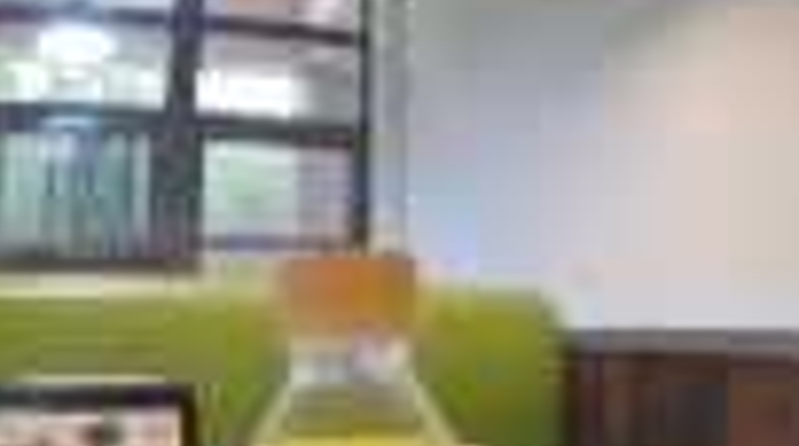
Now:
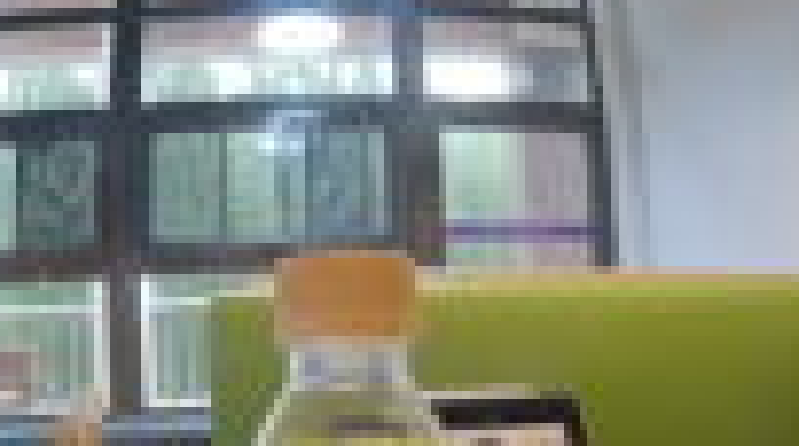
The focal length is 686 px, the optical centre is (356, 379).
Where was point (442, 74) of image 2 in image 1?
[226, 89]
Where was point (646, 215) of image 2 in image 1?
[400, 233]
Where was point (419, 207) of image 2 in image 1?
[177, 217]
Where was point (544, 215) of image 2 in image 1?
[308, 229]
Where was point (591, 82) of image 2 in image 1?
[362, 102]
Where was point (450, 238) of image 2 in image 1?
[206, 248]
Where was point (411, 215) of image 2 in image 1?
[169, 224]
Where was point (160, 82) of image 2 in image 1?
out of view
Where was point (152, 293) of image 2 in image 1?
out of view
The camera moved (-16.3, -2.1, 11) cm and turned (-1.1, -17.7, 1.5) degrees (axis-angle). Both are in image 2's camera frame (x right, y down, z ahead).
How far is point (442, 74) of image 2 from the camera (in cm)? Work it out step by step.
Match in image 1: (226, 89)
Lens distortion: too large to triangulate
Estimated depth ≈ 292.2 cm
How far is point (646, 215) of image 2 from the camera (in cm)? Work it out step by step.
Match in image 1: (400, 233)
Lens distortion: too large to triangulate
Estimated depth ≈ 275.0 cm
